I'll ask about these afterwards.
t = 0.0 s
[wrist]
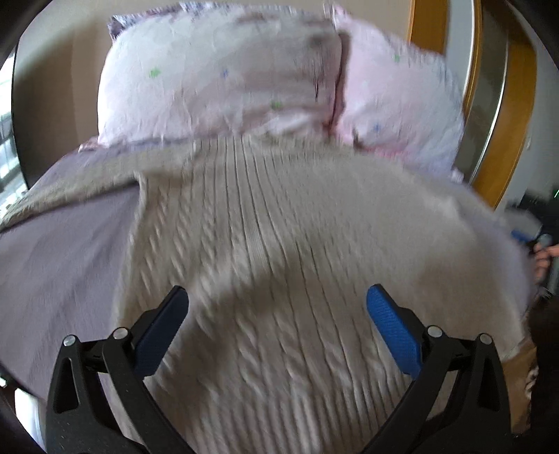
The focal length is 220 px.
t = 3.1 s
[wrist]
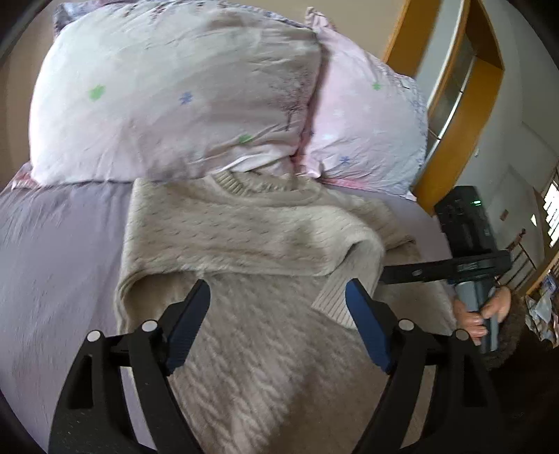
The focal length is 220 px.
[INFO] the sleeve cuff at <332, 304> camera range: 224 mm
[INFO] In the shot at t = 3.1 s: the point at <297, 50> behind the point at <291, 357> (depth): 109 mm
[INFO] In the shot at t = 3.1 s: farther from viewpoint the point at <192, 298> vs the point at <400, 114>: the point at <400, 114>
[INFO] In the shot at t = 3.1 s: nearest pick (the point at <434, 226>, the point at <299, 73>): the point at <299, 73>
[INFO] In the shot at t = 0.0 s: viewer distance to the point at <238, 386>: 97 mm
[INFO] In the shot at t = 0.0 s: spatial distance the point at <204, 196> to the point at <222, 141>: 181 mm
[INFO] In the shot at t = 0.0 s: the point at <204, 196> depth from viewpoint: 235 mm
